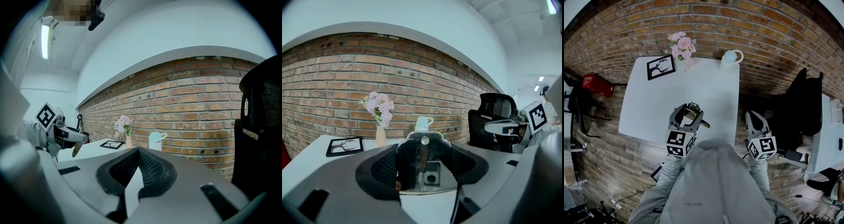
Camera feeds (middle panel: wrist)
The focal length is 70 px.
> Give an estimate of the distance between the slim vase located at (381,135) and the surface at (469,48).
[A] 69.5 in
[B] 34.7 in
B
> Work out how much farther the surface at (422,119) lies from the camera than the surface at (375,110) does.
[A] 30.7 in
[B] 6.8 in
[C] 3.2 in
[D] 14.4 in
B
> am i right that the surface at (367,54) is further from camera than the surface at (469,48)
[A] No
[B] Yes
A
